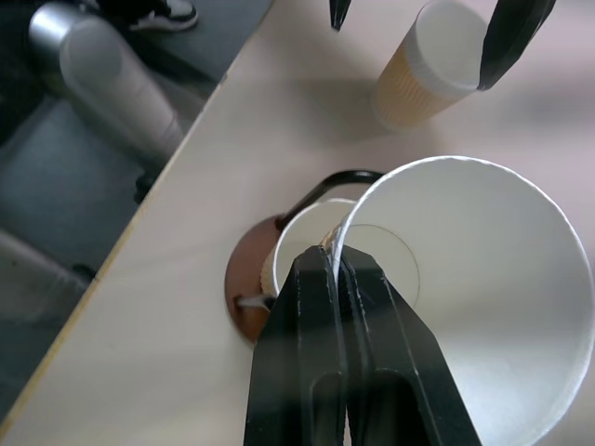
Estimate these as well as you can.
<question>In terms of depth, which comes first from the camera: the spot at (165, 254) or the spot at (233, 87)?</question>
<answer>spot at (165, 254)</answer>
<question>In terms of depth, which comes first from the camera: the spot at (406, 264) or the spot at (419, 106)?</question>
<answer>spot at (406, 264)</answer>
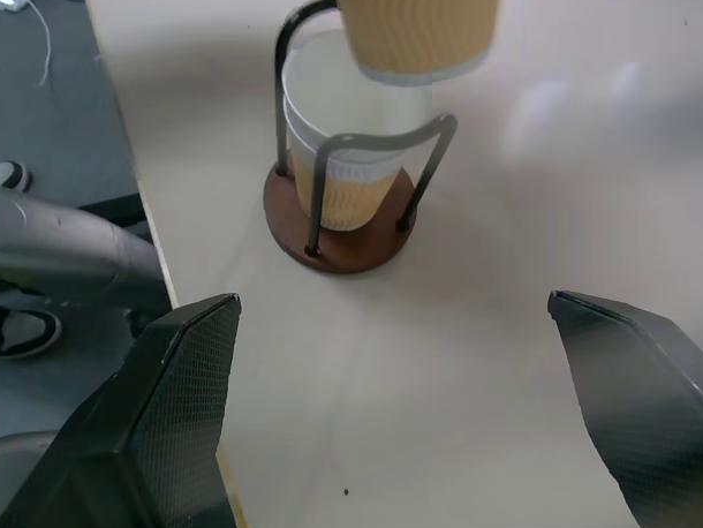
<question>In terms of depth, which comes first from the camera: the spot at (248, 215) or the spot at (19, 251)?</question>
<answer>spot at (248, 215)</answer>
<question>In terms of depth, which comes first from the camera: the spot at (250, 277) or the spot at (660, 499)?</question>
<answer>spot at (660, 499)</answer>
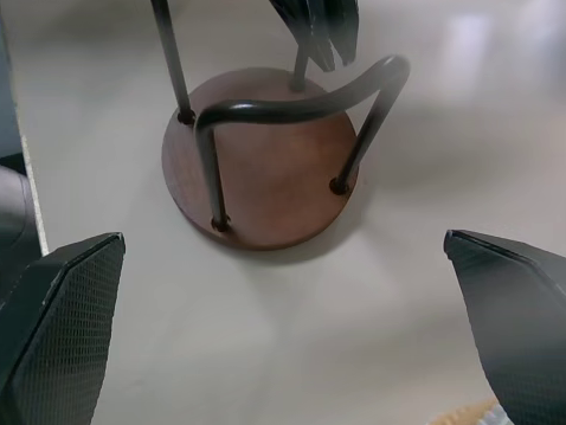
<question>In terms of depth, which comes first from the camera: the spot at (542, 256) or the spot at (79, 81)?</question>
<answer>spot at (542, 256)</answer>
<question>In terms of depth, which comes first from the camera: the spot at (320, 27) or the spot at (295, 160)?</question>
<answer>spot at (320, 27)</answer>
